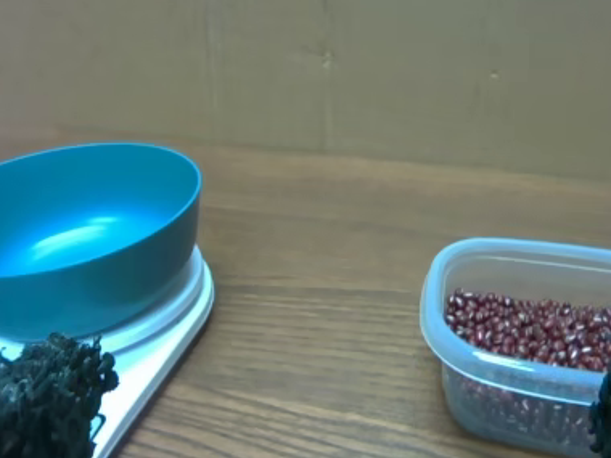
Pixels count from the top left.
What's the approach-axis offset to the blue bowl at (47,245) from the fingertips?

approximately 24.7 cm

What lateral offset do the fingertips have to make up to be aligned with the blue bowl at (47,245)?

22.5 cm left

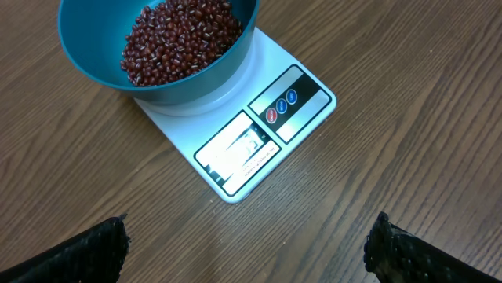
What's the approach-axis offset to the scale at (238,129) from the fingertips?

approximately 16.0 cm

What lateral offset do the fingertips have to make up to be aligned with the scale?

1.3 cm left

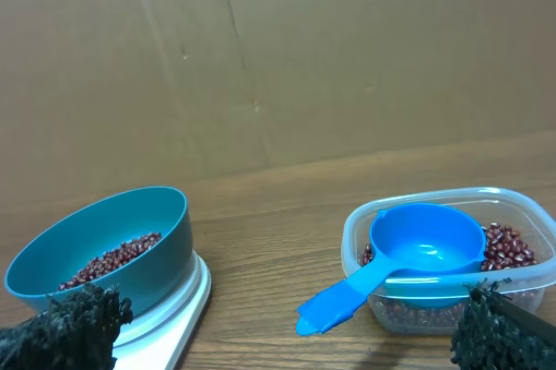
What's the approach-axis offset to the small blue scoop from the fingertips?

approximately 18.9 cm

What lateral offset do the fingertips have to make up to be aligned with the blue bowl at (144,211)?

17.7 cm left

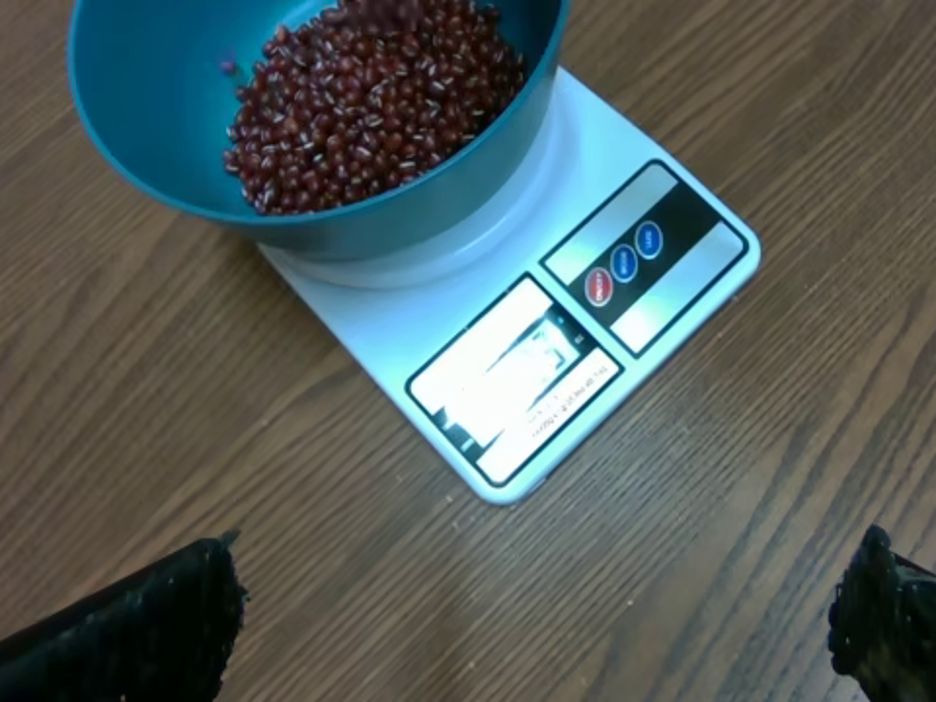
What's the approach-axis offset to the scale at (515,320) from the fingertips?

approximately 16.0 cm

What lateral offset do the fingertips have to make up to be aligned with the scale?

1.3 cm left

